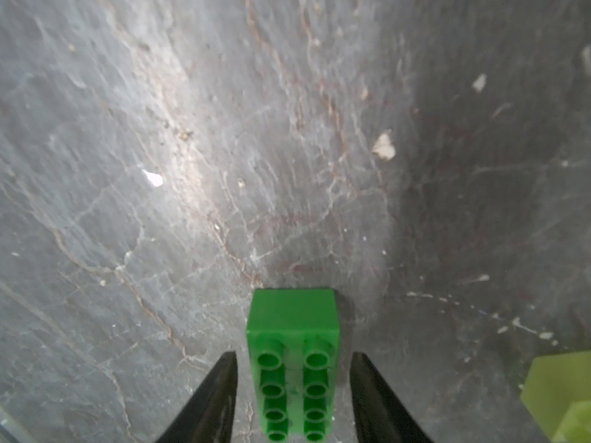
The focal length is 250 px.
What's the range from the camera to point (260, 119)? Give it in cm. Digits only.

7.1

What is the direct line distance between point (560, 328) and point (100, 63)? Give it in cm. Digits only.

19.0

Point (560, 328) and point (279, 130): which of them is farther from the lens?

point (560, 328)

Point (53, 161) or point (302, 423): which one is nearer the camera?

point (53, 161)

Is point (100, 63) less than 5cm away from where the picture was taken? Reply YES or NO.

NO.

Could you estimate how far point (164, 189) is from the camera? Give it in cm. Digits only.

8.1

